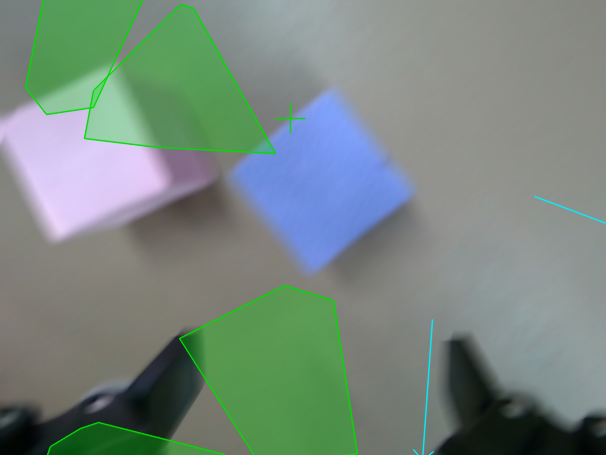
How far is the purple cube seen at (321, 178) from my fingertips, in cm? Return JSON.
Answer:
{"value_cm": 7.4}
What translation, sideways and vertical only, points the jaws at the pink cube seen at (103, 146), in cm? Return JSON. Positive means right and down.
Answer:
{"right_cm": -10.1, "down_cm": -8.4}
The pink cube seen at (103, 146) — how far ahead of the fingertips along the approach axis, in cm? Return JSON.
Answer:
{"value_cm": 3.1}
